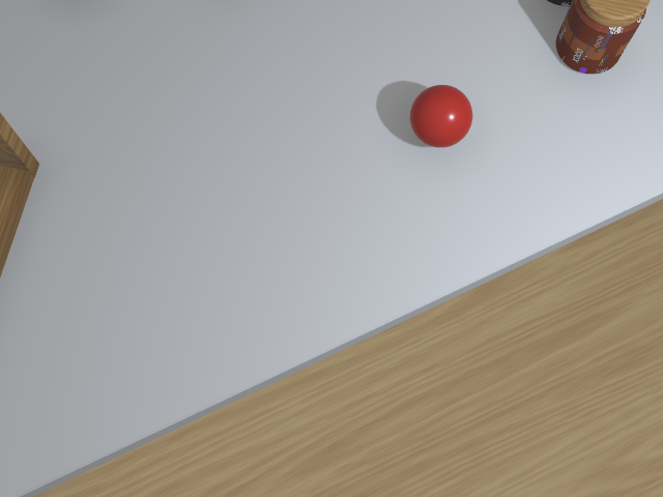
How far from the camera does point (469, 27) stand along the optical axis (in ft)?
2.79

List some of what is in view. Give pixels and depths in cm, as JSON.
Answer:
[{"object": "ball", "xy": [440, 116], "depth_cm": 75.8}]

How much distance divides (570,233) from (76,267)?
0.45 meters

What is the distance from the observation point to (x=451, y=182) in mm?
796

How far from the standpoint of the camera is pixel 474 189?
31.25 inches

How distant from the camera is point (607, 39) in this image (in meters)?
0.77

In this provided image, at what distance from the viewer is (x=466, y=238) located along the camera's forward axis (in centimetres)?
77.8

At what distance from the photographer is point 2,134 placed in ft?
2.35

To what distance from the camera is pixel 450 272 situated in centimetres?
76.8

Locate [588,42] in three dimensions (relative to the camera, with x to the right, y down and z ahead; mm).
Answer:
(232, -185, 782)

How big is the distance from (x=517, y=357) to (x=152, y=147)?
3.378 feet

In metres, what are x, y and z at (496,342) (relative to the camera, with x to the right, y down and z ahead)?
(0.315, 0.179, 1.653)

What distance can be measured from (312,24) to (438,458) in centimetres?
97.4

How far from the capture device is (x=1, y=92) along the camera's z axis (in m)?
0.83

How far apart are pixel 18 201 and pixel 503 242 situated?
1.443 ft
